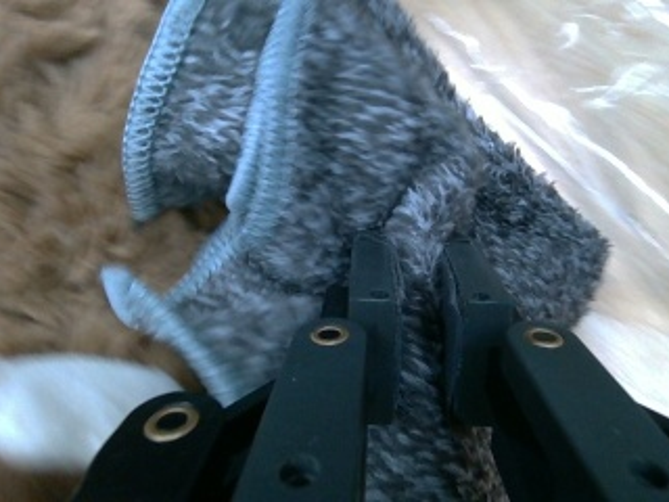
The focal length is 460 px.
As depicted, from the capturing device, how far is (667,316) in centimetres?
15.1

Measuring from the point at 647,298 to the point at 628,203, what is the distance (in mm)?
39

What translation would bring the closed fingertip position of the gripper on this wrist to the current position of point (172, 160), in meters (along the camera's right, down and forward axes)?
(-0.061, -0.031, 0.013)

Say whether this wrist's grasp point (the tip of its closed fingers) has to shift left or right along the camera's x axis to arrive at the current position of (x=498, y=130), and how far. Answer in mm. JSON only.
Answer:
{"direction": "right", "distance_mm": 53}

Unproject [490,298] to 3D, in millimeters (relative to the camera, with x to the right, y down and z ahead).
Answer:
(28, 8, 79)

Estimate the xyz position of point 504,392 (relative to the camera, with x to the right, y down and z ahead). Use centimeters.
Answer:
(2.8, 2.3, 7.2)

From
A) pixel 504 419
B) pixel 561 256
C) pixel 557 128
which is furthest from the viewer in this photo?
pixel 557 128

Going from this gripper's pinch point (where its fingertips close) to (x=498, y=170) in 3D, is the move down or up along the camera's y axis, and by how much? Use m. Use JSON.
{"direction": "up", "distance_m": 0.029}

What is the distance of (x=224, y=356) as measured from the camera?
0.324 ft

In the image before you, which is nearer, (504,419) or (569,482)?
(569,482)

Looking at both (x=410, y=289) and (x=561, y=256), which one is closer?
(x=410, y=289)

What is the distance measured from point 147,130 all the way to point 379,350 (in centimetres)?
8.3

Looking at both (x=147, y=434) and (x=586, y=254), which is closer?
(x=147, y=434)

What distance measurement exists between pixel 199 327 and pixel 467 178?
70 millimetres

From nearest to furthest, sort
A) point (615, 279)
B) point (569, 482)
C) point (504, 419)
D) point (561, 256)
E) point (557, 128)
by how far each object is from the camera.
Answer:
point (569, 482)
point (504, 419)
point (561, 256)
point (615, 279)
point (557, 128)

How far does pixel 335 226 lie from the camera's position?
0.107 meters

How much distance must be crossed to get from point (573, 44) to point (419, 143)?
0.153 m

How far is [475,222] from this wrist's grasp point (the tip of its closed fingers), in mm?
26

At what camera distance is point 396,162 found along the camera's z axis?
104 mm

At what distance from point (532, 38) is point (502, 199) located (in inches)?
5.17

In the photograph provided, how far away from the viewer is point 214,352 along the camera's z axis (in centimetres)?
9.9

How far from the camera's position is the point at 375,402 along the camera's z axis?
79mm

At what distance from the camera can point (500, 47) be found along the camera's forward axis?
209mm

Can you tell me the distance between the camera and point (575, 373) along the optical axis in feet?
0.202

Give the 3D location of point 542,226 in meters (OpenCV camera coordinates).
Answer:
(0.058, -0.007, 0.121)

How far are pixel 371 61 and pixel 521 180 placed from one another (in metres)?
0.052

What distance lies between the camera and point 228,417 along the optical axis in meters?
0.064
